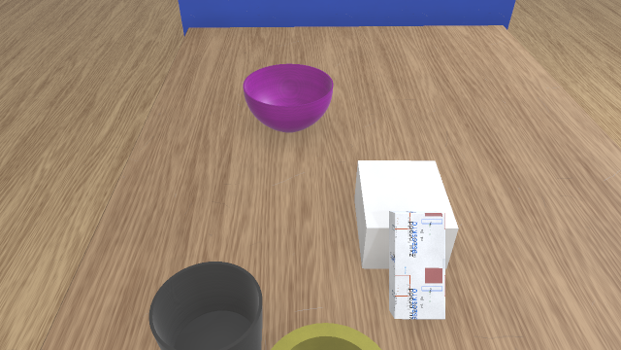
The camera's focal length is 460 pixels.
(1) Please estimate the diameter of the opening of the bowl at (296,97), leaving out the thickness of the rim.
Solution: 11 centimetres
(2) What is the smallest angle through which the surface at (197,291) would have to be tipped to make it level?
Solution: 86°
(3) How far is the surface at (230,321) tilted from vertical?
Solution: 90°
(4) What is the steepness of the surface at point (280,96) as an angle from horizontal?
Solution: 50°
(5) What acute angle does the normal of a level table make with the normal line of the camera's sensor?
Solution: 51°
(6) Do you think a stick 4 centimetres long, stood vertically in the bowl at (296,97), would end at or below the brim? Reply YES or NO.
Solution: YES
